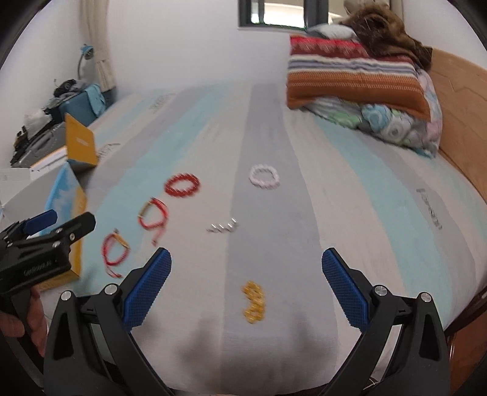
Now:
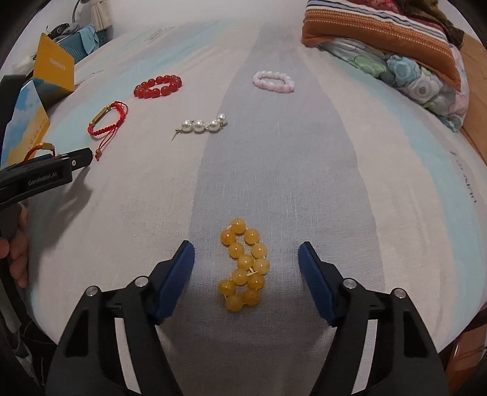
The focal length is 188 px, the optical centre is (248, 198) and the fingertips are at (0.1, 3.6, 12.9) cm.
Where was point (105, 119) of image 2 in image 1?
[151, 214]
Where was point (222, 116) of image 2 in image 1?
[234, 220]
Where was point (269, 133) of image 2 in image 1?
[263, 227]
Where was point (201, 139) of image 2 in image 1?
[224, 236]
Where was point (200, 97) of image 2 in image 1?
[216, 199]
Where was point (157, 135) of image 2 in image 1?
[195, 233]
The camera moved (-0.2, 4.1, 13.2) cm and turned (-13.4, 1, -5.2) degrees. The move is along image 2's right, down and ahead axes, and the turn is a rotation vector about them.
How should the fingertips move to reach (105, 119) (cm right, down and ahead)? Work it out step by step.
Same point in image 1: (151, 214)
Lens distortion: too large to triangulate
Estimated depth ≈ 17.3 cm
Right of the camera ≈ -18.5 cm
Down from the camera ≈ -10.3 cm
From the fingertips = (right, down, depth) − fingertips = (-18.5, -10.3, 17.3) − (0.1, 3.6, 12.9) = (-18.6, -13.9, 4.4) cm
Between the fingers? no
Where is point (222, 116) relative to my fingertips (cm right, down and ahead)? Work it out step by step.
Same point in image 1: (234, 220)
Lens distortion: too large to triangulate
Estimated depth ≈ 16.7 cm
Right of the camera ≈ -2.5 cm
Down from the camera ≈ -7.9 cm
From the fingertips = (right, down, depth) − fingertips = (-2.5, -7.9, 16.7) − (0.1, 3.6, 12.9) = (-2.6, -11.5, 3.8) cm
Between the fingers? no
